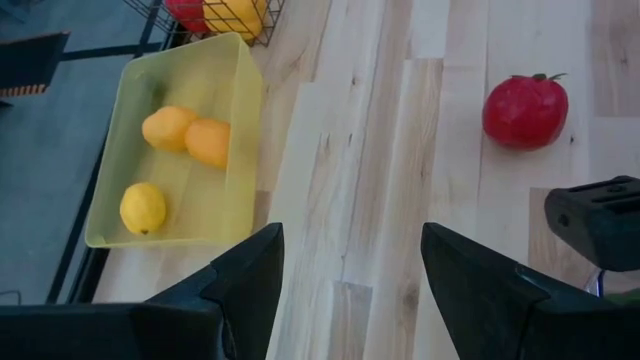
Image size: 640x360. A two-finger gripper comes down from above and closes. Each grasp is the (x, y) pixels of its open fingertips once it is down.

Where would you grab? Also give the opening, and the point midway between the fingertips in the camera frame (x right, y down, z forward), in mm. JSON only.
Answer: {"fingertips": [[471, 103], [574, 134]], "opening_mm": 86, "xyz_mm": [176, -58, 287]}

